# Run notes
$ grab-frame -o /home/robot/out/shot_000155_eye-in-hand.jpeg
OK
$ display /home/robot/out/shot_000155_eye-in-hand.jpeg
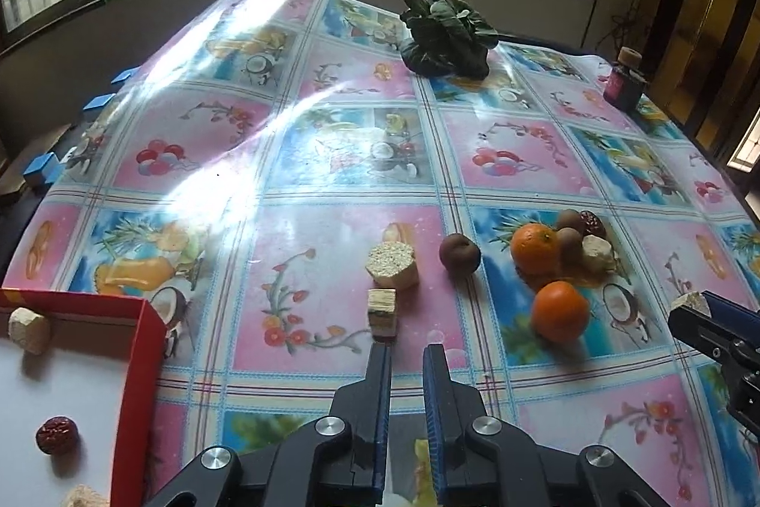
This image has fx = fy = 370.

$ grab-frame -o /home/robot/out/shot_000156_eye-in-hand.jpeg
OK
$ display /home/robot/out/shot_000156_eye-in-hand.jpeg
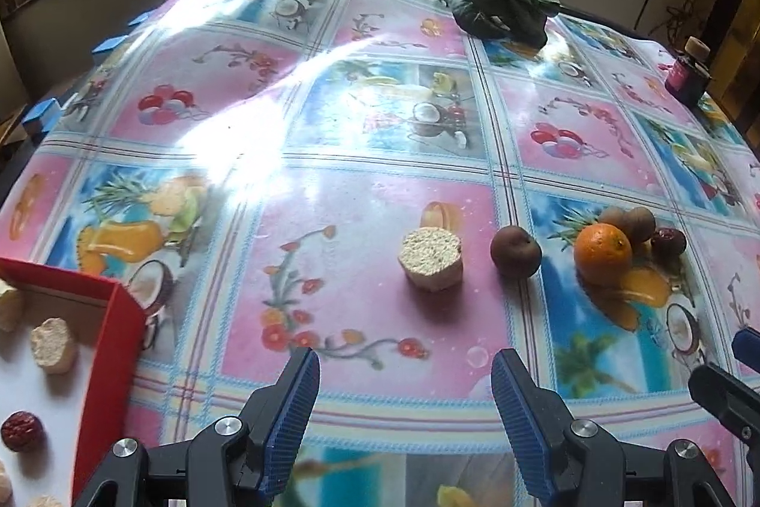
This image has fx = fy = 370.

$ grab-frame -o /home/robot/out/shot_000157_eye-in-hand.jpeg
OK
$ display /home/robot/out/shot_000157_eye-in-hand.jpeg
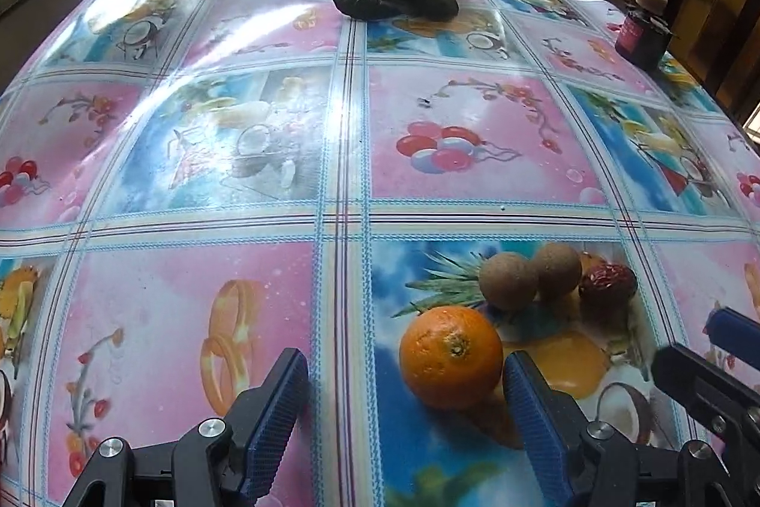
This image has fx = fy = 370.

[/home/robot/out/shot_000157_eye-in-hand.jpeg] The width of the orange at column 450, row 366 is 3.2 cm.
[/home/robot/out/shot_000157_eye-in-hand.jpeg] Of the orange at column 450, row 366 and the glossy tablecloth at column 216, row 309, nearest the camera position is the orange.
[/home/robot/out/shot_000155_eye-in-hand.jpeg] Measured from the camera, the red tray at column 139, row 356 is 14.3 cm away.
